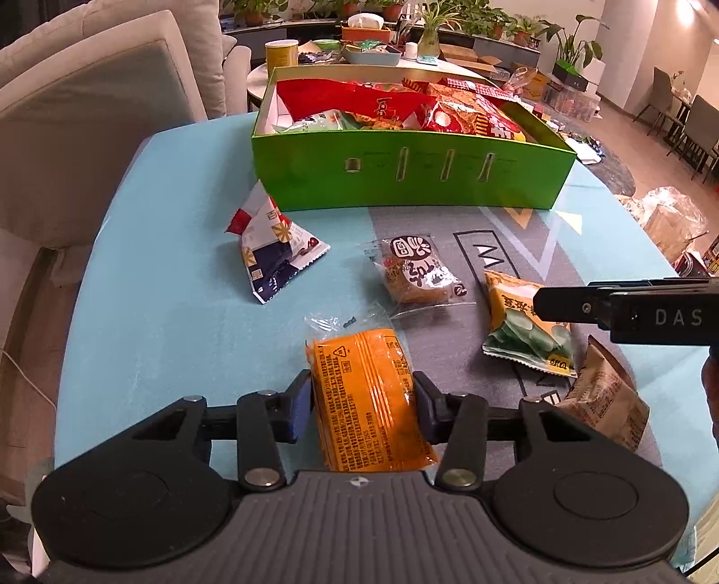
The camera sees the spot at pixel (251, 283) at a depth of 0.202 m.
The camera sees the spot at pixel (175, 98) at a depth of 0.331 m.
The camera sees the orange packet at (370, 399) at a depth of 0.126 m.
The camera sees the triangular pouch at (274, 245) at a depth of 0.199 m.
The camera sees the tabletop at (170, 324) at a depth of 0.191 m.
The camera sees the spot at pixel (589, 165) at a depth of 0.763 m.
